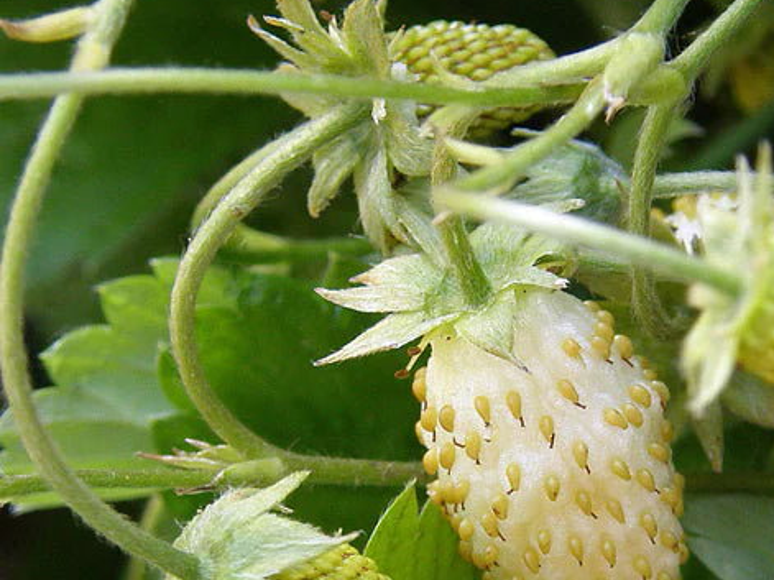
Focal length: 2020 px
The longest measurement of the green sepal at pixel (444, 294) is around 11 millimetres.
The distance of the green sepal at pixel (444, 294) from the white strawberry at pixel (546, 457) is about 8 millimetres.
